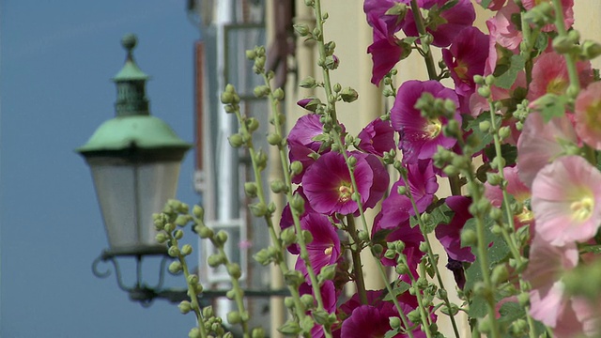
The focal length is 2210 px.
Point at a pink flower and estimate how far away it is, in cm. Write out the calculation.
Position in the image: (418, 125)
Edge pixels: (420, 81), (421, 159)
Size in pixels = √((421 − 420)² + (159 − 81)²) = 78 px
Real size ≈ 9.5 cm
Depth = focal length × real size ÷ size in pixels = 2210 × 9.5 ÷ 78 = 269.2 cm
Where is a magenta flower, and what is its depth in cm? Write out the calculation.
Position in the image: (341, 183)
Edge pixels: (304, 190), (387, 176)
Size in pixels = √((387 − 304)² + (190 − 176)²) = 84 px
Real size ≈ 10.5 cm
Depth = focal length × real size ÷ size in pixels = 2210 × 10.5 ÷ 84 = 276.2 cm
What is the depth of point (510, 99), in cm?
263.9
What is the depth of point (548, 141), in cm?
225.3
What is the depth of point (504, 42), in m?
2.71
